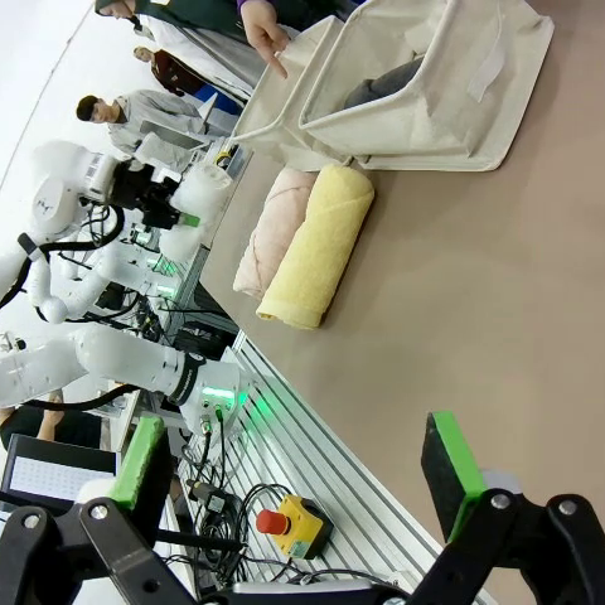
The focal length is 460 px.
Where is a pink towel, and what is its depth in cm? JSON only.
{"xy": [282, 213], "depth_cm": 69.7}
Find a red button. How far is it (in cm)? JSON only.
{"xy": [271, 522], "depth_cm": 63.0}
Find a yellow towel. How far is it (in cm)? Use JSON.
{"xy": [299, 295], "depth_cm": 55.9}
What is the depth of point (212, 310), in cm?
211.7
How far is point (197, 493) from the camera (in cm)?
101.4
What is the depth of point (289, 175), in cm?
70.9
